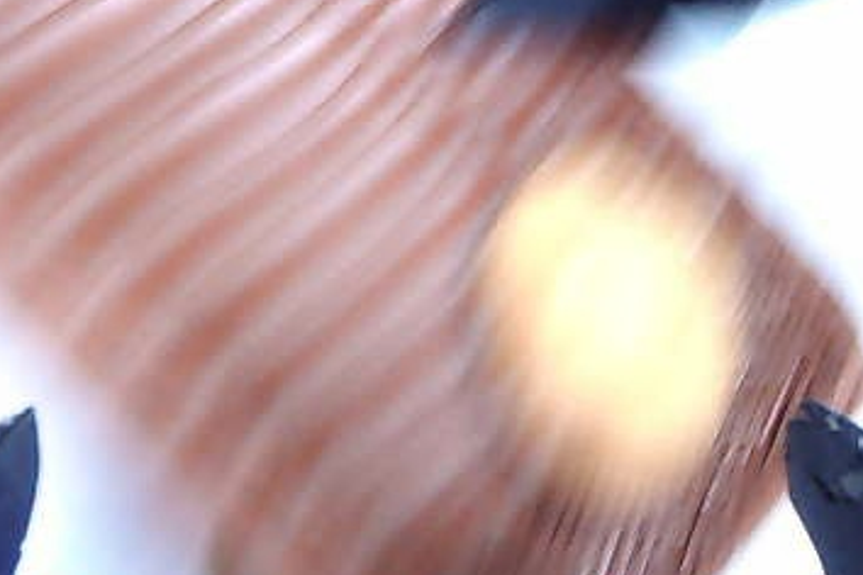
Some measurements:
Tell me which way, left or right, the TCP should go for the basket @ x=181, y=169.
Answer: left
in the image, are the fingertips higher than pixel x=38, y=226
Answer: no
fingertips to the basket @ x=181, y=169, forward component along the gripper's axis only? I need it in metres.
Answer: 0.224
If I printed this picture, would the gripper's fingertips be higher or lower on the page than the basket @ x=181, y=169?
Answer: lower
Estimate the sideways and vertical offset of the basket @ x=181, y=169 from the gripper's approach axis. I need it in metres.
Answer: left by 0.076, then down by 0.037
